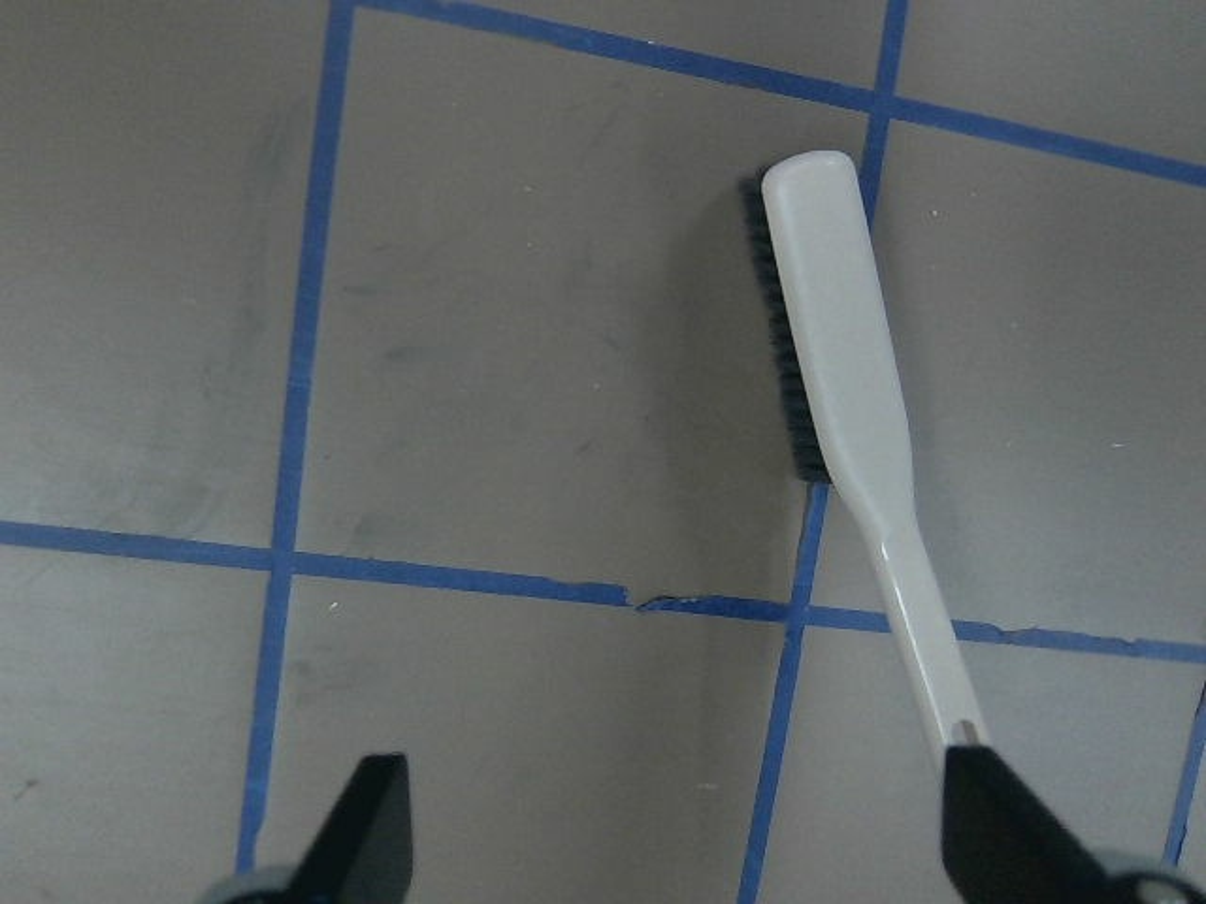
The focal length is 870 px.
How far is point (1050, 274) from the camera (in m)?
0.42
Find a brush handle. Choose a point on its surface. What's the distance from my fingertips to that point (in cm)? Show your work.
Where the fingertips would meet: pixel (673, 773), depth ≈ 16.0 cm
Brush handle: pixel (811, 193), depth ≈ 34.3 cm
Ahead = object depth − fingertip depth = 34.3 − 16.0 = 18.3 cm
Right of the fingertips ≈ 6.7 cm
Down from the fingertips ≈ -16.0 cm
Total distance = √(ahead² + right² + down²) = √(18.3² + 6.7² + (-16.0)²) = 25.2 cm
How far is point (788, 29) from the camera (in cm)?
38.4
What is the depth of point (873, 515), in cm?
35.9
